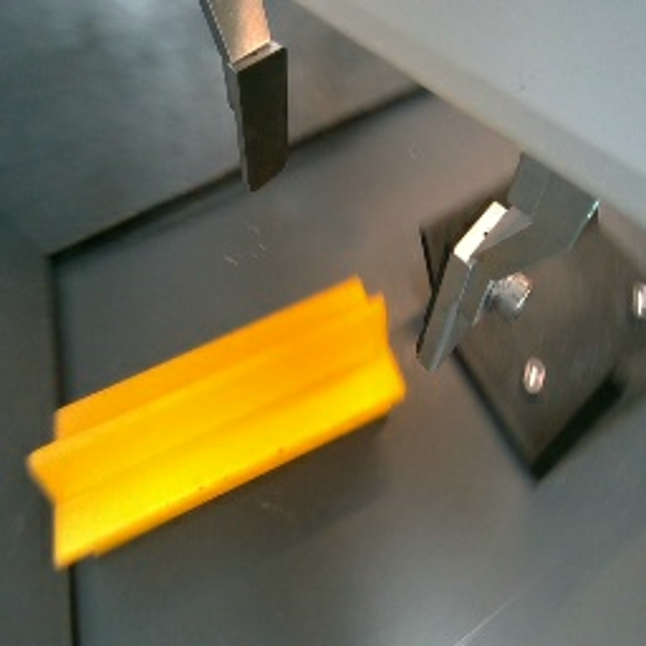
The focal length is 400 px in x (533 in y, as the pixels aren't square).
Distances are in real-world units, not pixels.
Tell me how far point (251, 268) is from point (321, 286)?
0.047 m

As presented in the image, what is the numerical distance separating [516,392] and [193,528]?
6.57 inches

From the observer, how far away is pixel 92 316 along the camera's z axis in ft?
0.794

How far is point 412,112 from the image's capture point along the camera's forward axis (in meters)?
0.315

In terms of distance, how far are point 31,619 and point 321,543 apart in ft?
0.390

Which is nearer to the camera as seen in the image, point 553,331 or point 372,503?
point 372,503

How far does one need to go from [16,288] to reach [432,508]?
0.803 ft

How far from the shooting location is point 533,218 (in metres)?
0.091

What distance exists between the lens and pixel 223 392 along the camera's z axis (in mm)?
164

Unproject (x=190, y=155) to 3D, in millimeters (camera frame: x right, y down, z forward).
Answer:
(-87, -89, 274)

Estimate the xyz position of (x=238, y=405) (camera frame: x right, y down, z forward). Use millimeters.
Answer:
(-33, 25, 169)

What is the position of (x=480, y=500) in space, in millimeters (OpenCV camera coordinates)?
(78, 62, 185)

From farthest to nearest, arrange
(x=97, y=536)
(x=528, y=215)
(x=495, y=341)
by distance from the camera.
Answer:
1. (x=495, y=341)
2. (x=97, y=536)
3. (x=528, y=215)

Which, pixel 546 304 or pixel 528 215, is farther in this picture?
pixel 546 304

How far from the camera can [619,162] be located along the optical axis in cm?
5.5

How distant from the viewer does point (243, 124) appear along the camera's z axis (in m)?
0.136

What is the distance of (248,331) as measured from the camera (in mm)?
190

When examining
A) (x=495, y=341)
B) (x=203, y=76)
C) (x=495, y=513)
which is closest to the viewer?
(x=495, y=513)

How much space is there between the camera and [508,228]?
98 mm

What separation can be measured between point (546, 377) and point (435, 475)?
0.234 ft

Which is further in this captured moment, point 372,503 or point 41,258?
point 41,258

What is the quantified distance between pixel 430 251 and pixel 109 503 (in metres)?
0.176

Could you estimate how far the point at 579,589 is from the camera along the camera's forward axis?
167 mm
